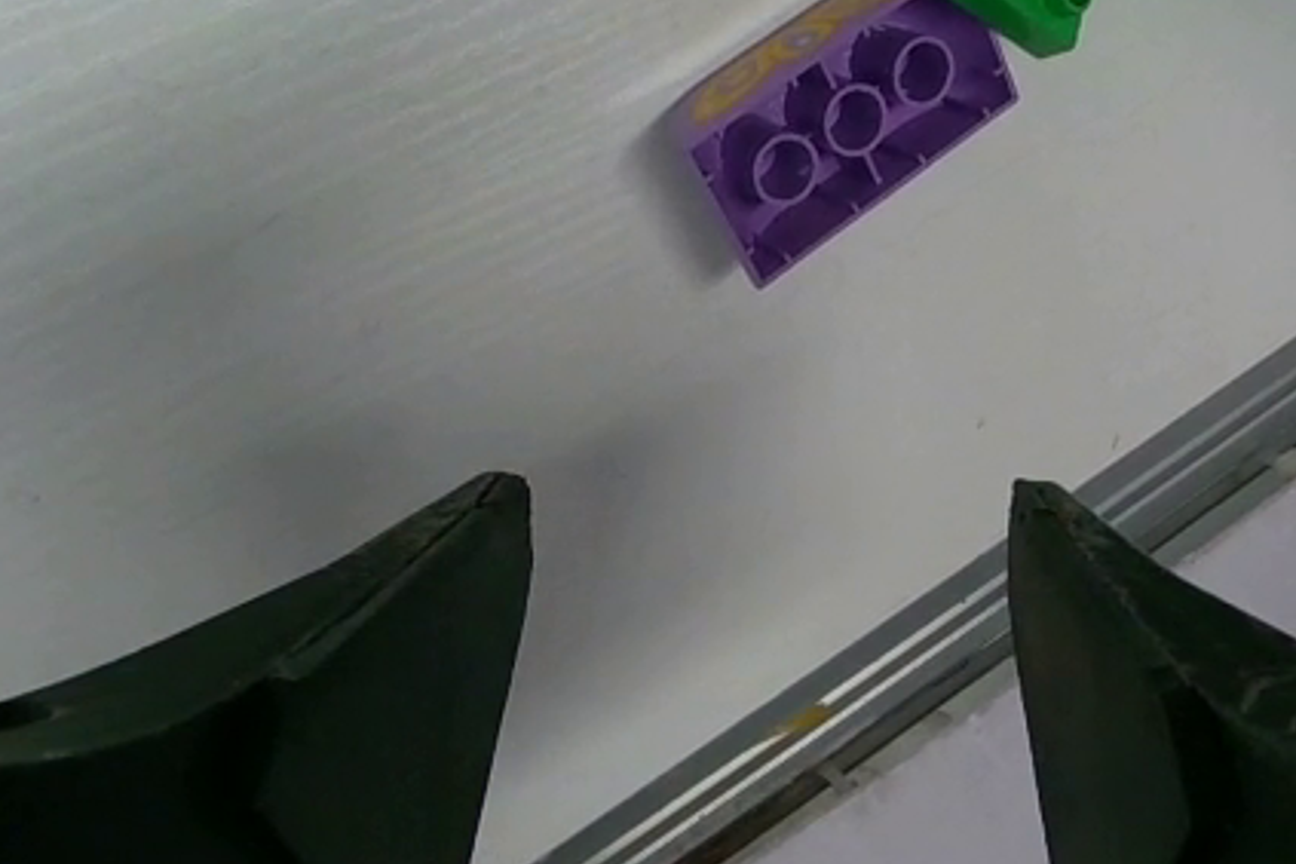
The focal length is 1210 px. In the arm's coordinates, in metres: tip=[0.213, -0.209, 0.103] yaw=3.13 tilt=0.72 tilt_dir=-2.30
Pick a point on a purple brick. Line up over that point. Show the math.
Purple brick: pixel (834, 111)
Where the gripper would land: (537, 309)
Error right in the image ≈ 0.051 m
Error up in the image ≈ 0.035 m
Image right, in the arm's axes = (cos(yaw), sin(yaw)) = (cos(3.13), sin(3.13)) = (-1.000, 0.012)
Image up, in the arm's axes = (-sin(yaw), cos(yaw)) = (-0.012, -1.000)
Move = error right * image right + error up * image up = 0.051 * (-1.000, 0.012) + 0.035 * (-0.012, -1.000) = (-0.051, -0.034) m
Target = tip + move = (0.213, -0.209) + (-0.051, -0.034) = (0.162, -0.243) m
Distance to move = sqrt((-0.051)^2 + (-0.034)^2) = 0.061 m
Already lined up (within 0.02 m)? 0.061 >= 0.02, so no
